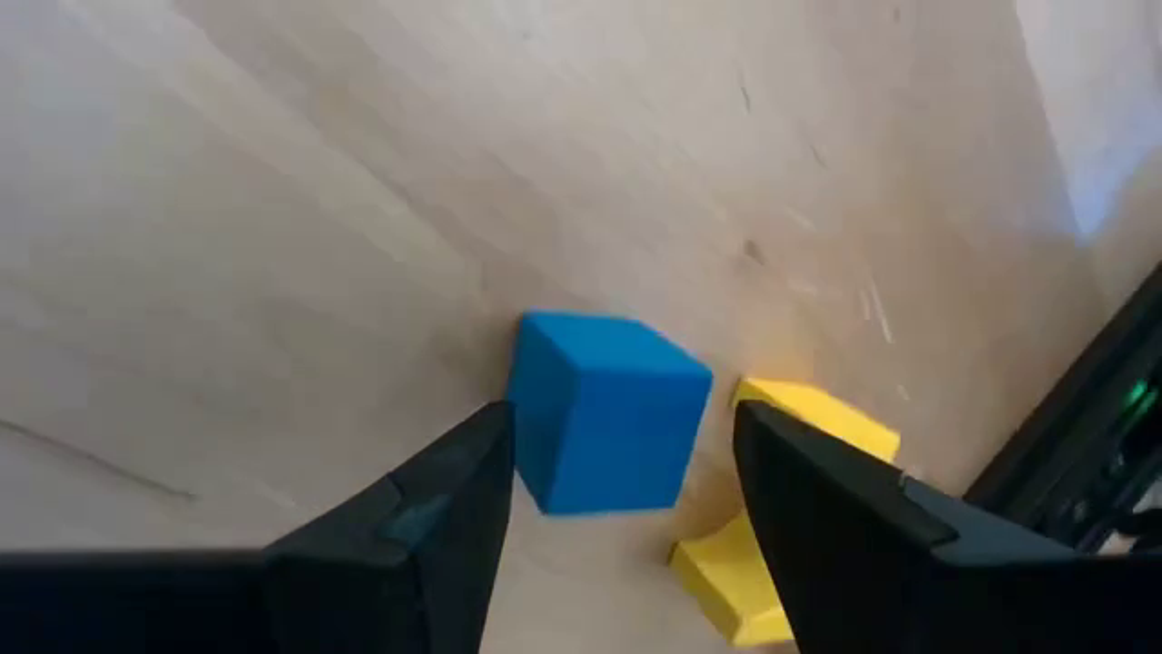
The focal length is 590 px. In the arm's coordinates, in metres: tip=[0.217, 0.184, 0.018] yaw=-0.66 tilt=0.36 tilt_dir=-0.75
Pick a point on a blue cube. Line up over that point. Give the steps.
Blue cube: pixel (609, 409)
Spot straight below the gripper: (635, 428)
Gap right in the image ≈ -0.006 m
Gap up in the image ≈ 0.006 m
Image right, in the arm's axes = (cos(yaw), sin(yaw)) = (cos(-0.66), sin(-0.66)) = (0.790, -0.613)
Image up, in the arm's axes = (-sin(yaw), cos(yaw)) = (0.613, 0.790)
Move = gap right * image right + gap up * image up = -0.006 * (0.790, -0.613) + 0.006 * (0.613, 0.790) = (-0.001, 0.008) m
Target = tip + move = (0.217, 0.184) + (-0.001, 0.008) = (0.216, 0.192) m
Distance to move = sqrt((-0.001)^2 + 0.008^2) = 0.008 m
Already lined up (within 0.02 m)? 0.008 < 0.02, so yes
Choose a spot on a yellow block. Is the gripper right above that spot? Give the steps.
Yellow block: pixel (736, 574)
Spot straight below the gripper: (635, 428)
Gap right in the image ≈ 0.039 m
Gap up in the image ≈ -0.062 m
Image right, in the arm's axes = (cos(yaw), sin(yaw)) = (cos(-0.66), sin(-0.66)) = (0.790, -0.613)
Image up, in the arm's axes = (-sin(yaw), cos(yaw)) = (0.613, 0.790)
Move = gap right * image right + gap up * image up = 0.039 * (0.790, -0.613) + (-0.062) * (0.613, 0.790) = (-0.007, -0.073) m
Target = tip + move = (0.217, 0.184) + (-0.007, -0.073) = (0.210, 0.111) m
Distance to move = sqrt((-0.007)^2 + (-0.073)^2) = 0.073 m
Lined up (within 0.02 m)? 0.073 >= 0.02, so no
